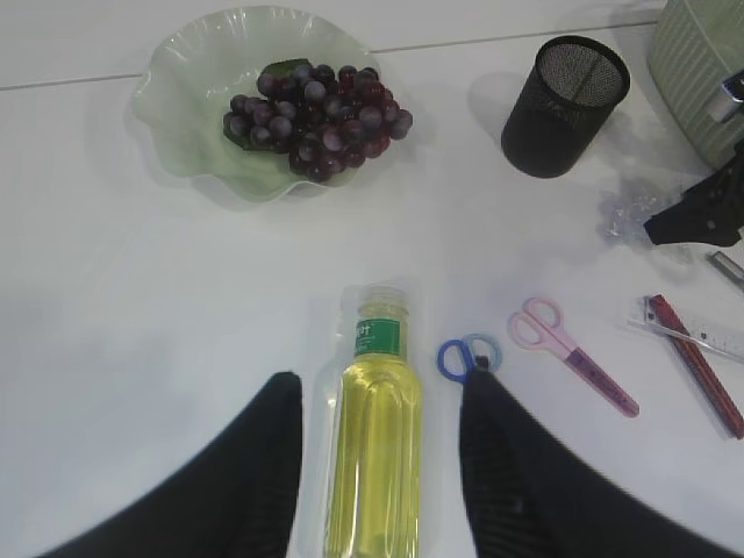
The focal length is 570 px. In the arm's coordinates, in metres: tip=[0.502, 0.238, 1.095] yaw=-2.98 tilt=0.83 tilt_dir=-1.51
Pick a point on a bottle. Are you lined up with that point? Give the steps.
Bottle: pixel (373, 494)
Going straight down, the gripper lands at: (324, 506)
Error right in the image ≈ 0.033 m
Error up in the image ≈ 0.007 m
Image right, in the arm's axes = (cos(yaw), sin(yaw)) = (cos(-2.98), sin(-2.98)) = (-0.987, -0.161)
Image up, in the arm's axes = (-sin(yaw), cos(yaw)) = (0.161, -0.987)
Move = error right × image right + error up × image up = 0.033 × (-0.987, -0.161) + 0.007 × (0.161, -0.987) = (-0.031, -0.012) m
Goal = tip + move = (0.502, 0.238) + (-0.031, -0.012) = (0.471, 0.226) m
Distance to move = √((-0.031)² + (-0.012)²) = 0.033 m
Lined up (within 0.02 m)? 0.033 ≥ 0.02, so no
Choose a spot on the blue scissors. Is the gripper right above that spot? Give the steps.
Blue scissors: pixel (466, 345)
Going straight down, the gripper lands at: (324, 506)
Error right in the image ≈ 0.113 m
Error up in the image ≈ 0.125 m
Image right, in the arm's axes = (cos(yaw), sin(yaw)) = (cos(-2.98), sin(-2.98)) = (-0.987, -0.161)
Image up, in the arm's axes = (-sin(yaw), cos(yaw)) = (0.161, -0.987)
Move = error right × image right + error up × image up = 0.113 × (-0.987, -0.161) + 0.125 × (0.161, -0.987) = (-0.091, -0.142) m
Goal = tip + move = (0.502, 0.238) + (-0.091, -0.142) = (0.411, 0.096) m
Distance to move = √((-0.091)² + (-0.142)²) = 0.169 m
Lined up (within 0.02 m)? 0.169 ≥ 0.02, so no
